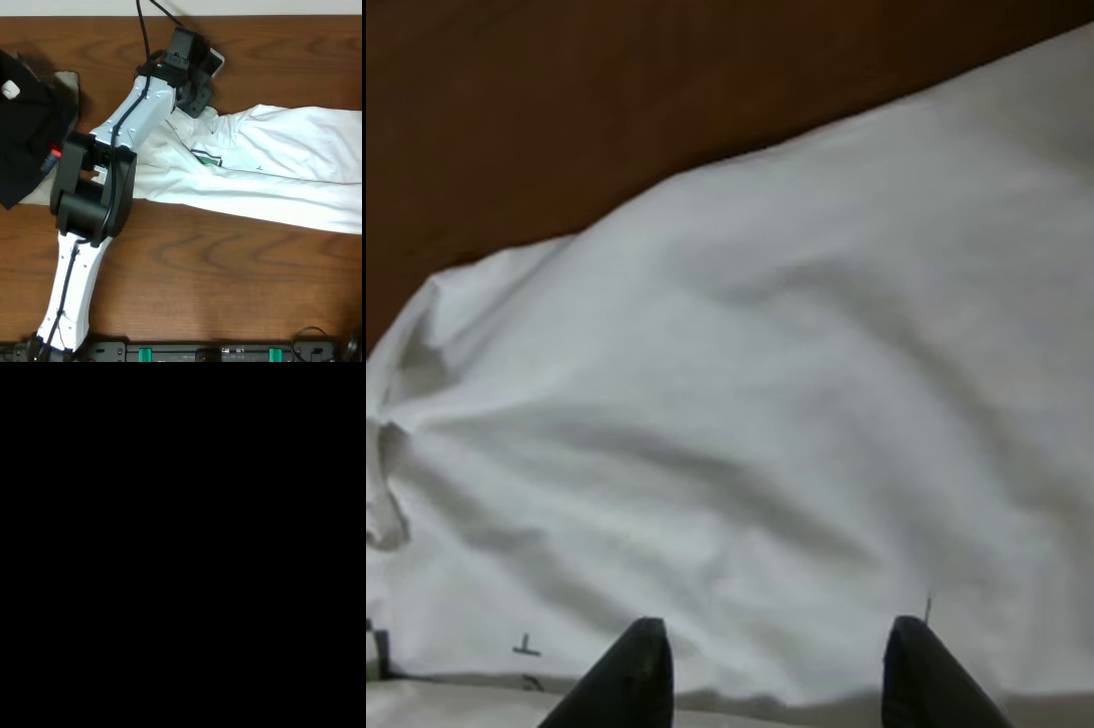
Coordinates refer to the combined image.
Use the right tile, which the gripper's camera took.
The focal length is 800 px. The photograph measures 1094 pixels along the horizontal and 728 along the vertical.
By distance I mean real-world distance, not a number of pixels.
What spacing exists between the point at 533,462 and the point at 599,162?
11.1 centimetres

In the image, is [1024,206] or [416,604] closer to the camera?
[1024,206]

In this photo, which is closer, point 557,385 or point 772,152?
point 772,152

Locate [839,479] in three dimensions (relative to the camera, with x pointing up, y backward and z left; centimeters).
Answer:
(-3.5, -23.6, -3.3)

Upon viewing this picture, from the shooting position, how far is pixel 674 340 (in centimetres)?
26.4

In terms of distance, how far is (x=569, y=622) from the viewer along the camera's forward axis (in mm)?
287

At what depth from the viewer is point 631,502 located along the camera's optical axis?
0.898 ft

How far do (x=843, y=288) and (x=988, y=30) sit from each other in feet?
0.269

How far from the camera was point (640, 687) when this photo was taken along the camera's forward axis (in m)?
0.075

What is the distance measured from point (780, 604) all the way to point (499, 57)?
229mm

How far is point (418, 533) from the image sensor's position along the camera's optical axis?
32.7cm

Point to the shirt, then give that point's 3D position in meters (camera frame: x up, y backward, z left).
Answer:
[982,394], at (-0.009, -0.216, -0.070)

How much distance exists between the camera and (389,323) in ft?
1.126

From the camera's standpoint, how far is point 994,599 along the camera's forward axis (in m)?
0.212

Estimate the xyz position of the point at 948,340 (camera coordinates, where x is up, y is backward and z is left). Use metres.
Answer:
(0.006, -0.221, -0.062)

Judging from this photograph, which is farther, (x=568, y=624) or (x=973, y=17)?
(x=568, y=624)

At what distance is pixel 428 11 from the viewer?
33.2 centimetres

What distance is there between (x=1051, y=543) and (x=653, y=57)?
0.662 ft
